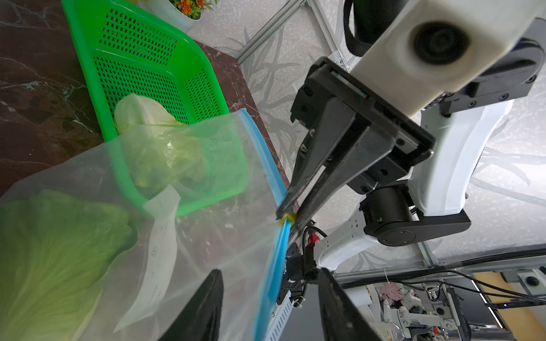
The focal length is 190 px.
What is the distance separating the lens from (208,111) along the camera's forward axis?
19.17 inches

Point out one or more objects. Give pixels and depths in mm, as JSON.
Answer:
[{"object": "small yellow plastic slider", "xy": [287, 217], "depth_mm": 122}]

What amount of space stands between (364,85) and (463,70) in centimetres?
6.8

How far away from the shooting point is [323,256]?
47.3cm

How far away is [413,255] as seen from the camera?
27.55 inches

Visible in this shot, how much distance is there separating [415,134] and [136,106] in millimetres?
374

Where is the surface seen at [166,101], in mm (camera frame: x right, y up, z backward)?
(-251, 152, -455)

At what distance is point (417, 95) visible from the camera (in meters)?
0.115

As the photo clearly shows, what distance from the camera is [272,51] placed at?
2.672 feet

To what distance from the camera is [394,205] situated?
13.06 inches

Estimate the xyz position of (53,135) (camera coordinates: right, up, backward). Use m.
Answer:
(-0.321, 0.048, -0.281)

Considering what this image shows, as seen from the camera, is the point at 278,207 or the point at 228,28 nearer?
the point at 278,207

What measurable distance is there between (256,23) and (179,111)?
1.684 ft

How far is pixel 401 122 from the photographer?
134 millimetres

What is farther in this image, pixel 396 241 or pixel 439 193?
pixel 396 241

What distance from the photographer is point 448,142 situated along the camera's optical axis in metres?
0.221

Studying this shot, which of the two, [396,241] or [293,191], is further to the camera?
[396,241]

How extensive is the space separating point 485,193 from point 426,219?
511 mm
